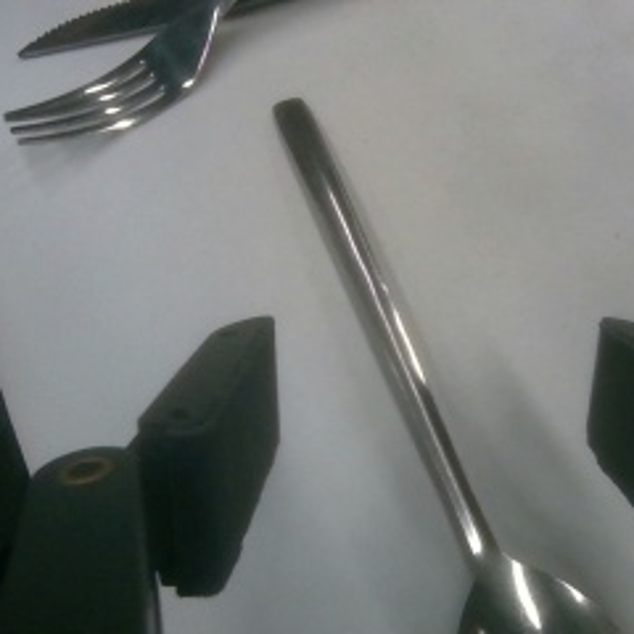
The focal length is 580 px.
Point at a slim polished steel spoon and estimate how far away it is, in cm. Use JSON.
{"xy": [521, 600], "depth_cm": 11.7}
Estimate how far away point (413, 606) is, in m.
0.12
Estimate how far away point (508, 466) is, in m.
0.13
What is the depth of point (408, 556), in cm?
12.5
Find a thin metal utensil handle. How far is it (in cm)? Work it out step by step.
Location: (299, 128)
Edges: (289, 102), (488, 551)
Size in pixels = √((488 − 289)² + (551 − 102)²) = 491 px
Physical size ≈ 12.9 cm
Distance from the camera = focal length × physical size / size in pixels = 580 × 12.9 / 491 = 15.2 cm
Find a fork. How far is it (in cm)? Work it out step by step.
Location: (117, 101)
Edges: (33, 141), (209, 40)
Size in pixels = √((209 − 33)² + (141 − 40)²) = 203 px
Physical size ≈ 6.1 cm
Distance from the camera = focal length × physical size / size in pixels = 580 × 6.1 / 203 = 17.4 cm
